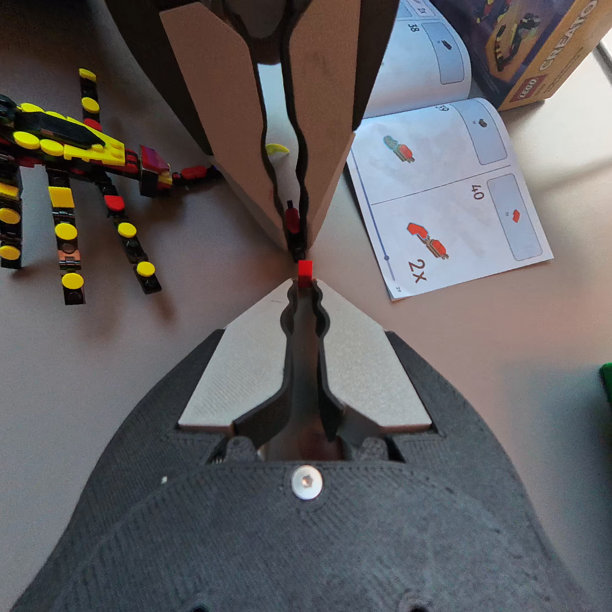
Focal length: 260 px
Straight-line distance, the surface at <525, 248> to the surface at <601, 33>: 13 cm.
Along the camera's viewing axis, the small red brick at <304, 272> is 14 cm out.
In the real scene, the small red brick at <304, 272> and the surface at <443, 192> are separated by 11 cm, point to point.
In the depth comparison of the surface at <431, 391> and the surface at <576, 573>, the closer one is the surface at <431, 391>.
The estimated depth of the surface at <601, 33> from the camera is 15 cm.
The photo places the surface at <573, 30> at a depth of 14 cm.
